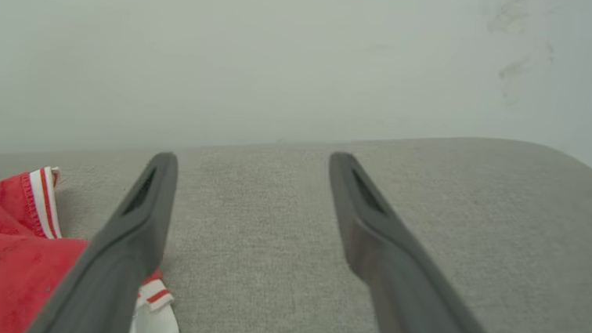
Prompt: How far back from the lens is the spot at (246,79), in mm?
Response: 585

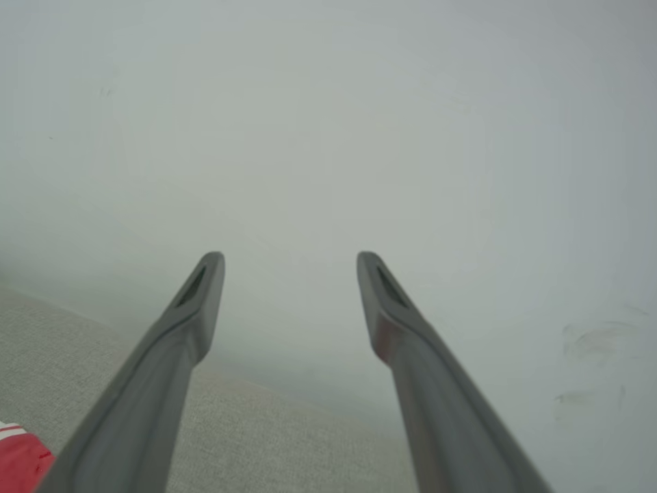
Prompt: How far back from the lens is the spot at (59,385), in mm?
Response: 263

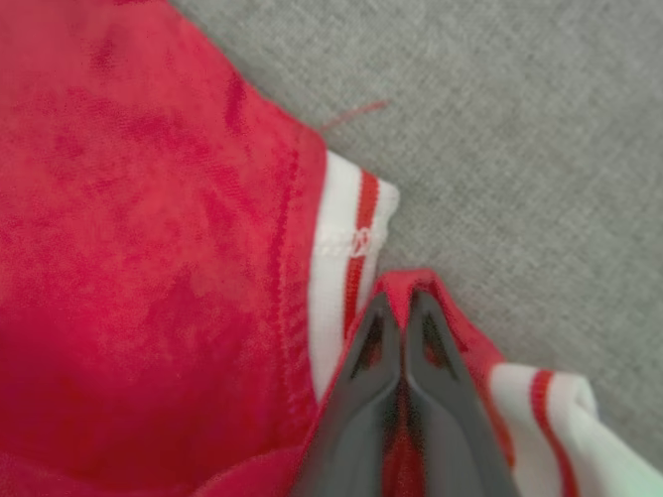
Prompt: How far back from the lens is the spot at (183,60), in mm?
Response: 96

